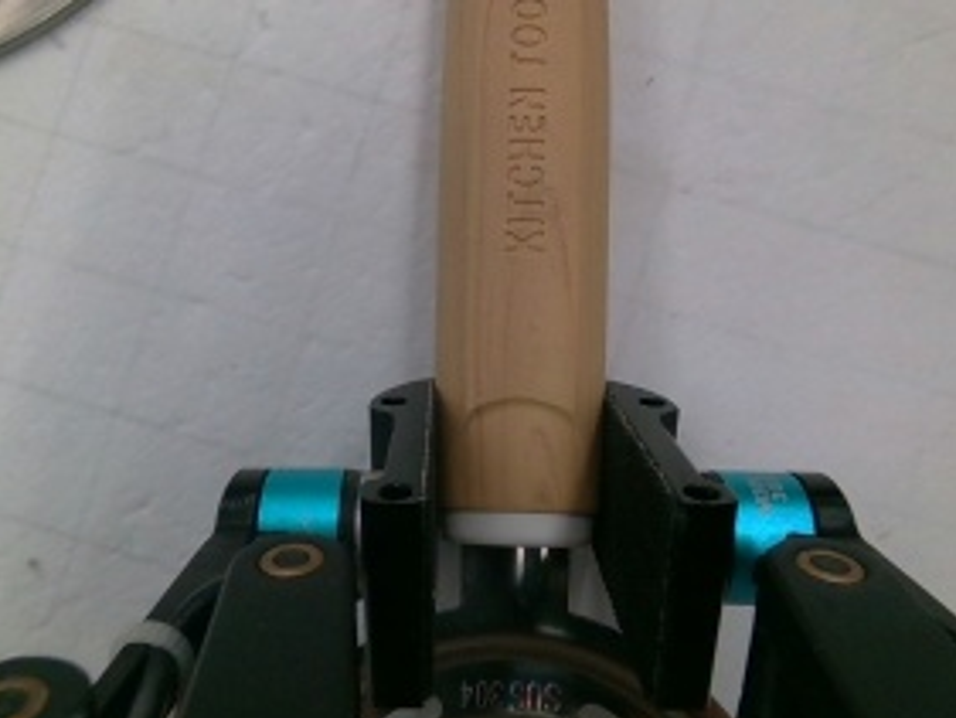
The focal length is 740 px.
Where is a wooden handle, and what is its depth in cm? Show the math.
Pixel: (522, 117)
Endpoints: (438, 254), (605, 258)
Size in the image = sqrt((605 - 438)^2 + (258 - 254)^2) = 167 px
Actual size: about 1.9 cm
Distance = focal length * actual size / size in the image = 740 * 1.9 / 167 = 8.4 cm
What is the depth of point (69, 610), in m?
0.109
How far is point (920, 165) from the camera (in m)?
0.116
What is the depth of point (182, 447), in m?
0.111
